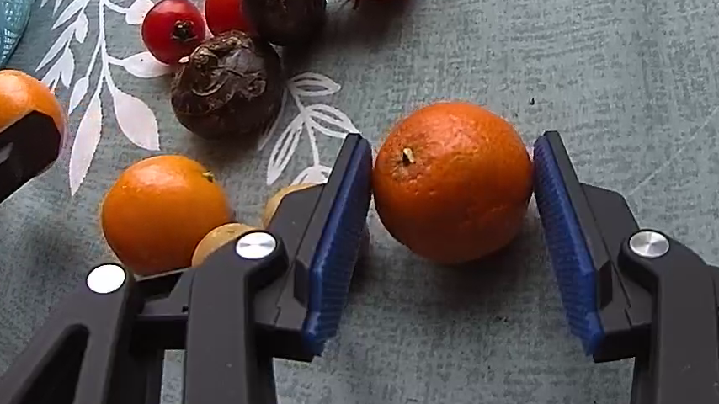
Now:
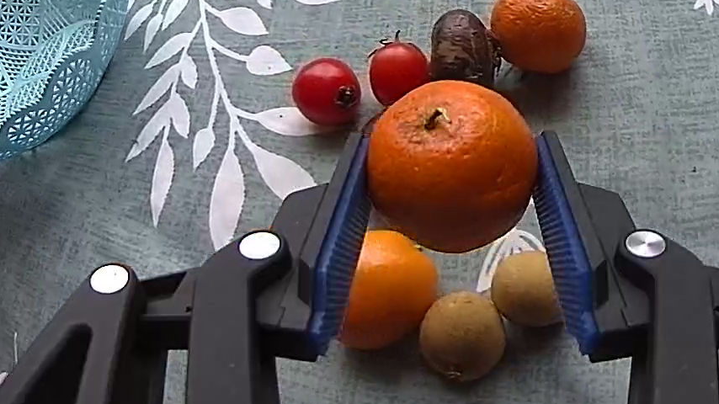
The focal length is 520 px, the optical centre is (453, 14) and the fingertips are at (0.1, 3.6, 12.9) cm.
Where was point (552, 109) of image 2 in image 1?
[383, 38]
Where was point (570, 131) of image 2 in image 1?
[394, 59]
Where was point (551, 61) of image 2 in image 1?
out of view
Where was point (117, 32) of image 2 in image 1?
out of view
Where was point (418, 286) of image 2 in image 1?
[202, 210]
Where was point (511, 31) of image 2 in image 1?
out of view
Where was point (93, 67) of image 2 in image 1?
out of view
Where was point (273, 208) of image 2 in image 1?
[122, 148]
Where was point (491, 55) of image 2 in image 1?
out of view
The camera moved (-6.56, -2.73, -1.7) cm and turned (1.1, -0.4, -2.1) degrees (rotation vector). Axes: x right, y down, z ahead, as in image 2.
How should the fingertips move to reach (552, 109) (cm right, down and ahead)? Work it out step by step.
Match in image 1: (383, 38)
Lens distortion: small
Corrected for the turn = (383, 38) rotated by (-1.1, 0.4, 2.1) degrees = (386, 45)
Disparity in x = 386 - 552 = -166 px
Pixels from centre = 386 - 453 = -67 px
Depth = (focal length * move right - pixels from centre * move ahead) / disparity = (520 * (-6.56) - (-67) * (-1.7)) / (-166) = (-3411.2 - 113.9) / (-166) = -3525.1 / (-166) = 21.2 cm
Right of the camera ~ 4.2 cm
Down from the camera ~ 4.0 cm
Offset = (right, down, depth) - fingertips = (4.2, 4.0, 21.2) - (0.1, 3.6, 12.9) = (4.1, 0.4, 8.3) cm
Between the fingers? no
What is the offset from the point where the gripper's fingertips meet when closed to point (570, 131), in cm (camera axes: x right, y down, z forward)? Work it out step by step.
Match in image 1: (394, 59)
Lens distortion: small
Corrected for the turn = (394, 59) rotated by (-1.1, 0.4, 2.1) degrees = (396, 67)
Disparity in x = 396 - 570 = -174 px
Pixels from centre = 396 - 453 = -57 px
Depth = (focal length * move right - pixels from centre * move ahead) / disparity = (520 * (-6.56) - (-57) * (-1.7)) / (-174) = (-3411.2 - 96.9) / (-174) = -3508.1 / (-174) = 20.2 cm
Right of the camera ~ 4.7 cm
Down from the camera ~ 4.7 cm
Offset = (right, down, depth) - fingertips = (4.7, 4.7, 20.2) - (0.1, 3.6, 12.9) = (4.6, 1.1, 7.3) cm
Between the fingers? no
